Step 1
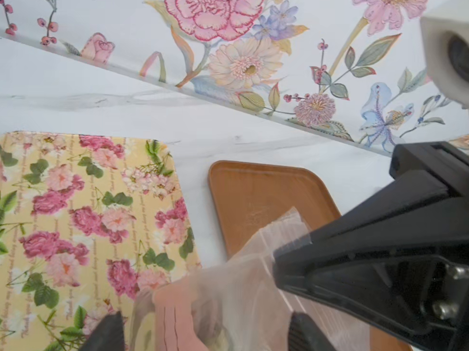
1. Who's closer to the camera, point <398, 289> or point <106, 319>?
Point <106, 319>
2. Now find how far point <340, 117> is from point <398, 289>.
61.5cm
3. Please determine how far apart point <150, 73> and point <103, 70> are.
9.6cm
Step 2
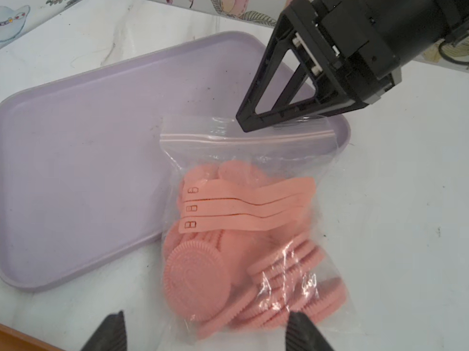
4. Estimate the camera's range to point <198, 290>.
18.1cm
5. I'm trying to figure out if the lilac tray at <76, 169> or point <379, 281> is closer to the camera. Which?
Point <379, 281>
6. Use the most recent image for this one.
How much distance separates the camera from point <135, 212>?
25.2cm
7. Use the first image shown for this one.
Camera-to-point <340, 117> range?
72.4cm
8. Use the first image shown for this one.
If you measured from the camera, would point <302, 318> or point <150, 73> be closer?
Point <302, 318>
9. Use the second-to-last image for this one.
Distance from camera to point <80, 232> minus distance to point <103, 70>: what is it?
-18.3cm
